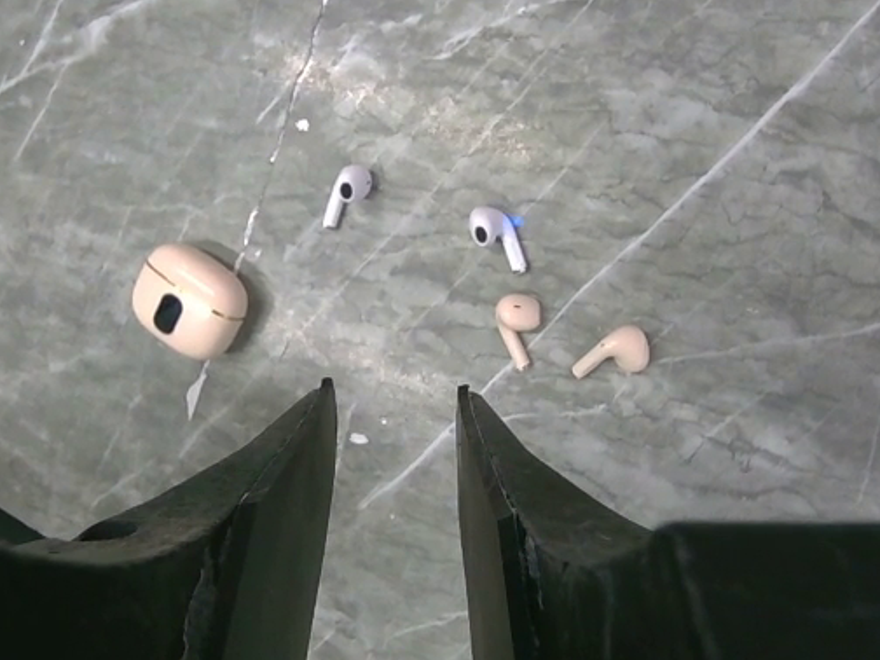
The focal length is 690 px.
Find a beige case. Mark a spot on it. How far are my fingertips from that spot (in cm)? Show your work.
Where the fingertips would meet: at (393, 406), depth ~ 14.9 cm
Beige case: at (189, 299), depth ~ 30.3 cm
Ahead = object depth - fingertip depth = 30.3 - 14.9 = 15.4 cm
Right of the fingertips ~ -9.6 cm
Down from the fingertips ~ -2.8 cm
Straight-line distance = sqrt(ahead**2 + right**2 + down**2) = sqrt(15.4**2 + (-9.6)**2 + (-2.8)**2) = 18.4 cm
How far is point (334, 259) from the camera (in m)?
0.307
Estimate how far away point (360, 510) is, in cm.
31.5
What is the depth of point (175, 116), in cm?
32.4
